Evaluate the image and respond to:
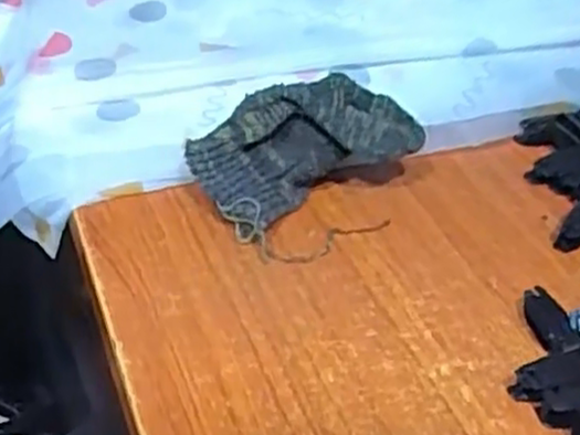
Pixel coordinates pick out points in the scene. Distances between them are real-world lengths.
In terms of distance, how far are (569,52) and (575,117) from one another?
0.057 meters

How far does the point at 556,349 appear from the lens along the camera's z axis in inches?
17.89

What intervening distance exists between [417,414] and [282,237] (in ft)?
0.468

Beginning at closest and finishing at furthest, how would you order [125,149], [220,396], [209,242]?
1. [220,396]
2. [209,242]
3. [125,149]

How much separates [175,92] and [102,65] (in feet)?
0.194

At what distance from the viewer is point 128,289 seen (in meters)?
0.479

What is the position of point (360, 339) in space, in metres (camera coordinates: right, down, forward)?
(0.040, 0.069, 0.464)

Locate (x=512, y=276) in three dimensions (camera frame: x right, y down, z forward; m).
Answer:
(0.138, 0.037, 0.515)

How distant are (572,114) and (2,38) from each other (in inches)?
18.48

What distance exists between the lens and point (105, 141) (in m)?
0.572

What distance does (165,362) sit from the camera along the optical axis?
1.433 feet

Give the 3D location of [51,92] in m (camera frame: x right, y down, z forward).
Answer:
(-0.177, -0.093, 0.599)

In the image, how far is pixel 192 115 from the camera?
0.581m

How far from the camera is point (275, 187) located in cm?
53.0

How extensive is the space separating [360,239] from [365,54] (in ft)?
0.569

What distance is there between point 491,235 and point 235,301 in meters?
0.188

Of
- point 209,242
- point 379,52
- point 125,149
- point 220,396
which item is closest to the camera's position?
point 220,396

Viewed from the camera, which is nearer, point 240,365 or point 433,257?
point 240,365

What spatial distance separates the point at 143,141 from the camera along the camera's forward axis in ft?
1.874

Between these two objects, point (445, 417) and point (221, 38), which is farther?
point (221, 38)

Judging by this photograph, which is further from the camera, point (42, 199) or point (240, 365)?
point (42, 199)

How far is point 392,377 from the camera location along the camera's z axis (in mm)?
448

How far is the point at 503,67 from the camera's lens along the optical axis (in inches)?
25.29
